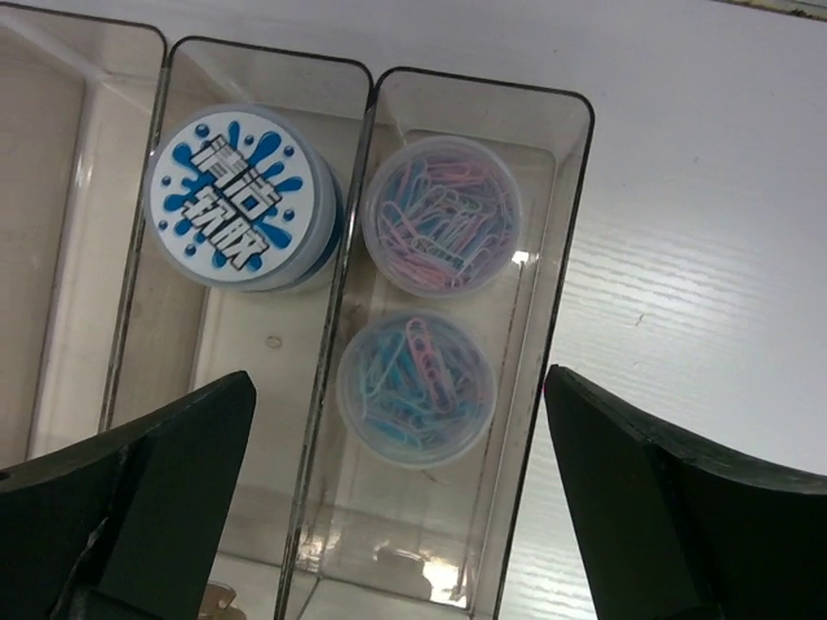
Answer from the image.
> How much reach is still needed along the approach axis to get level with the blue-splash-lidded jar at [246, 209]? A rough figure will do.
6 cm forward.
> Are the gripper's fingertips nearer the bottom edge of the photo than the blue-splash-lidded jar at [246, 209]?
Yes.
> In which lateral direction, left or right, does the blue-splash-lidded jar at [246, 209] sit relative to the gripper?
Left.
